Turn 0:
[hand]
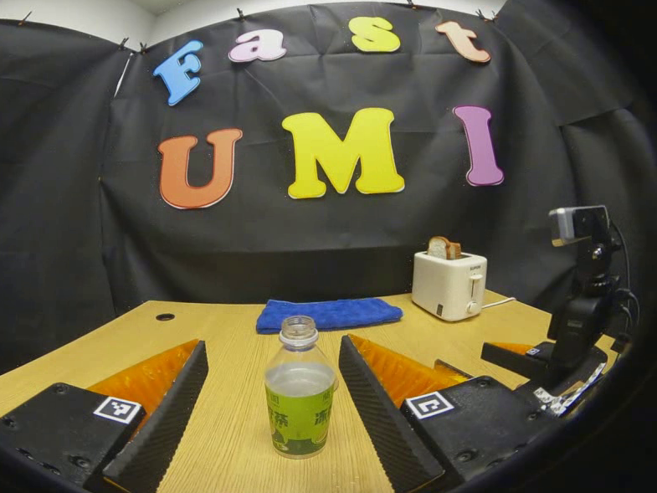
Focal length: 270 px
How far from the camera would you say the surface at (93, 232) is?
63.6 centimeters

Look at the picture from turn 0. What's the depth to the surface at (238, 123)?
69.3 centimeters

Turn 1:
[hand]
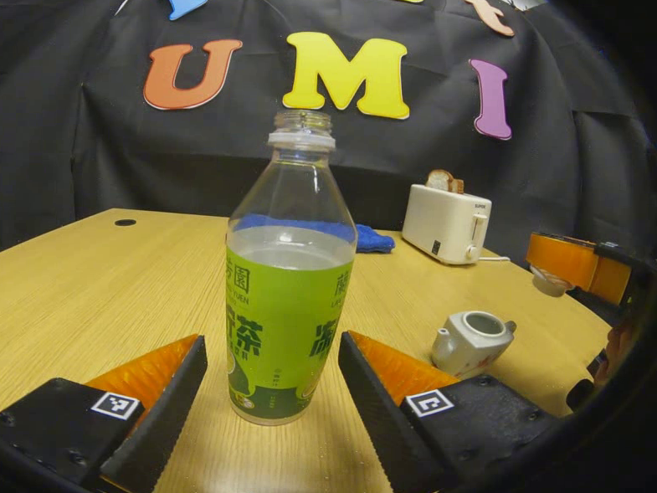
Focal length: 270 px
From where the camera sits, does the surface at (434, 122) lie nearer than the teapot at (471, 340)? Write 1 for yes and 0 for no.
0

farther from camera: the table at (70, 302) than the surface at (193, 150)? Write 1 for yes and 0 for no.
0

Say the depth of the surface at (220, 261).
36.3 centimeters

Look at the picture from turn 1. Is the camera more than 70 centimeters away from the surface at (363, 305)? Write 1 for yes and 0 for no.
0

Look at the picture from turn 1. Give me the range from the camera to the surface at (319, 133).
10.4 centimeters

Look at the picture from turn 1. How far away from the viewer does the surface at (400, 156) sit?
62.8 centimeters

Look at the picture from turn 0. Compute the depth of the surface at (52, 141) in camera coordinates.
45.4 centimeters

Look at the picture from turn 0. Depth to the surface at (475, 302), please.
50.8 centimeters

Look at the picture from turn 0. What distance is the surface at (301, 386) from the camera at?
16.7 centimeters

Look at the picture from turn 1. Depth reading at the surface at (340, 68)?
53.2 centimeters

